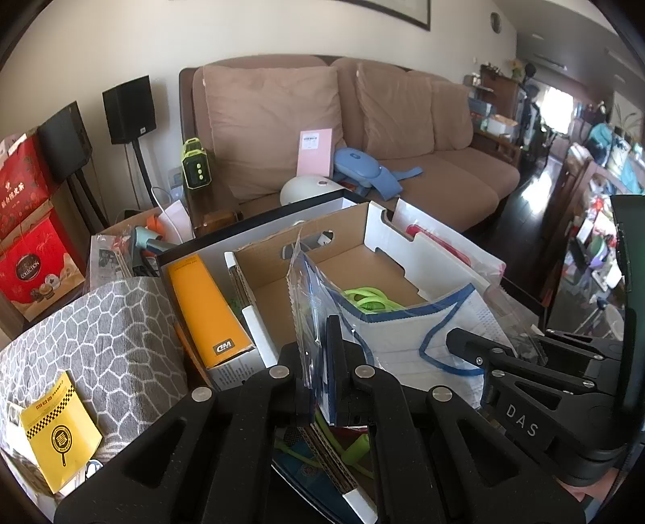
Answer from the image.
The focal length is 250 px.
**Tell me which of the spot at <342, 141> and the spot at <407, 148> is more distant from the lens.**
The spot at <407, 148>.

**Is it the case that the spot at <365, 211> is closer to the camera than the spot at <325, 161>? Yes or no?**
Yes.

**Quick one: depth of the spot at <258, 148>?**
Approx. 76cm.

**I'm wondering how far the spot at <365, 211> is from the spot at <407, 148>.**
Approx. 106cm.

